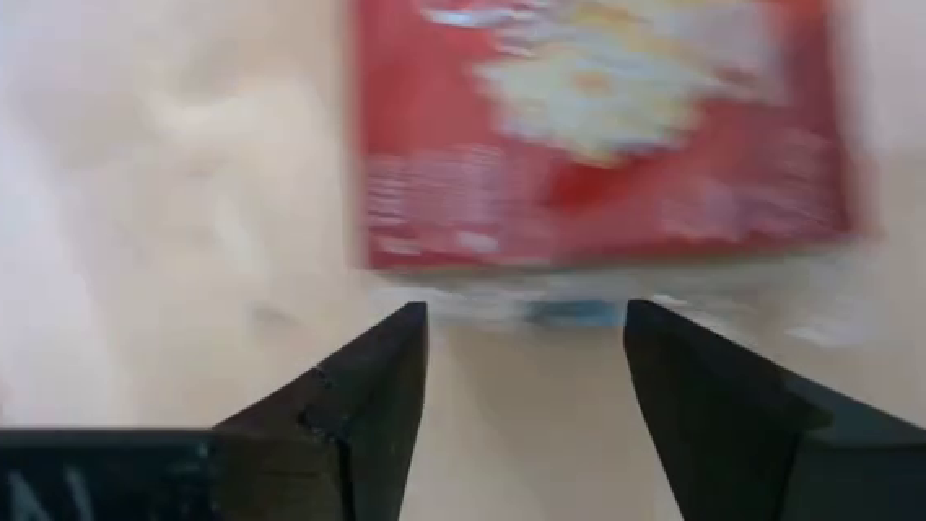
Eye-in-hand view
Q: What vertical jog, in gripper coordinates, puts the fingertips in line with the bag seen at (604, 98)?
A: 4.3 cm up
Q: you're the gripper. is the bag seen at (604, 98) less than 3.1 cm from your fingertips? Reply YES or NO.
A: NO
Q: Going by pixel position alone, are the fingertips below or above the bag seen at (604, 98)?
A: below
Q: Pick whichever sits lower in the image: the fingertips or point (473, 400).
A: point (473, 400)
